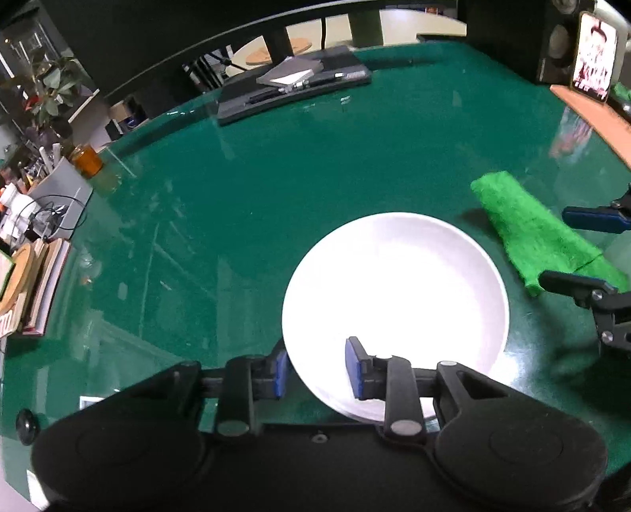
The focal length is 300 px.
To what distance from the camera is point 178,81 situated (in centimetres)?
155.3

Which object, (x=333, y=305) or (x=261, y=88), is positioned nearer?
(x=333, y=305)

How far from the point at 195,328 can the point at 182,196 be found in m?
0.17

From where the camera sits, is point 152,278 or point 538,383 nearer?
point 538,383

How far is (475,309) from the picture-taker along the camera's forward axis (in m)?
0.14

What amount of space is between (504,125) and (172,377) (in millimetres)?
380

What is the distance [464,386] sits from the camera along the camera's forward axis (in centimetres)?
7.8

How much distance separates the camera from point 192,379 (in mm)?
81

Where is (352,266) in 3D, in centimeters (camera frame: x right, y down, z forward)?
(2.0, 0.6, 16.4)

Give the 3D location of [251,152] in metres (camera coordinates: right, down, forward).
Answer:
(-0.074, -0.120, 0.321)

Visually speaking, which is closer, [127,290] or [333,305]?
[333,305]

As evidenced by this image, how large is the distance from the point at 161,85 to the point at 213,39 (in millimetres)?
1553

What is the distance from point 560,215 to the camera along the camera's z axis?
0.19m

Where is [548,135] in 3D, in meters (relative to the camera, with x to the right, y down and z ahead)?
(0.276, -0.149, 0.248)

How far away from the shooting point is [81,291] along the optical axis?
27.5cm

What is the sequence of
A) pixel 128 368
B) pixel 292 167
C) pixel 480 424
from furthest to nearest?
1. pixel 292 167
2. pixel 128 368
3. pixel 480 424

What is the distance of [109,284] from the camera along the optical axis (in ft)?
0.88

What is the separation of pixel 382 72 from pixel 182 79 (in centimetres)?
183.4

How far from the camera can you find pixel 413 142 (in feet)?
0.90

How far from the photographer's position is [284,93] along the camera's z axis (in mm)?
362

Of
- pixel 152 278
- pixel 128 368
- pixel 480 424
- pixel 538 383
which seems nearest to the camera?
pixel 480 424

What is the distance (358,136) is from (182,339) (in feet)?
0.85

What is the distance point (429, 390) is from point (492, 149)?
0.877ft
